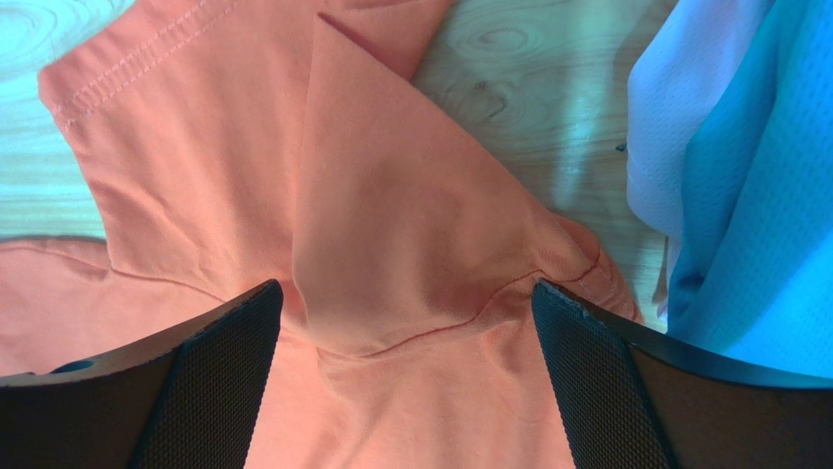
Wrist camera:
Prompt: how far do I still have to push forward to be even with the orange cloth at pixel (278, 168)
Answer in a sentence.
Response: The remaining forward travel before the fingers are even with the orange cloth at pixel (278, 168) is 3.6 centimeters.

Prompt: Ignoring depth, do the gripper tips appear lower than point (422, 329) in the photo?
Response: No.

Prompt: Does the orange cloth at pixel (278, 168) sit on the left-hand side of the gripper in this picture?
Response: Yes

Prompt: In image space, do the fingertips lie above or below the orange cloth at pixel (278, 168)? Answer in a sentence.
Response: In the picture, the fingertips are below the orange cloth at pixel (278, 168).

